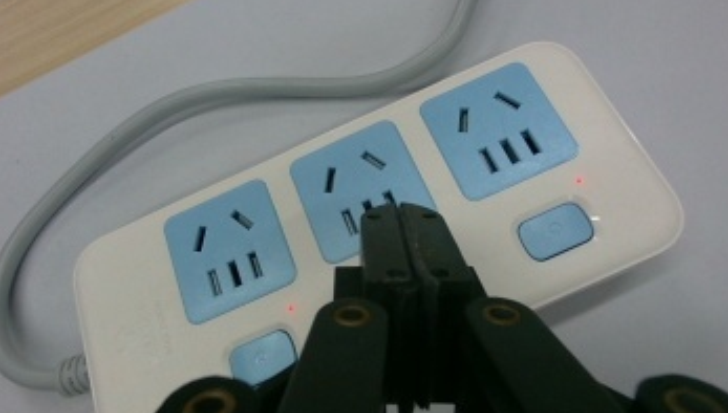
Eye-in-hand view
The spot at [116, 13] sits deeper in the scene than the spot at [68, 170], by 6.4 cm.
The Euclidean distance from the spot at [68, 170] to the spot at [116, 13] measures 11.1 cm.
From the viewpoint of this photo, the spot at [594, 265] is 11.4 cm away.
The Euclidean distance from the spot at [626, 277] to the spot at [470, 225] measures 5.8 cm.
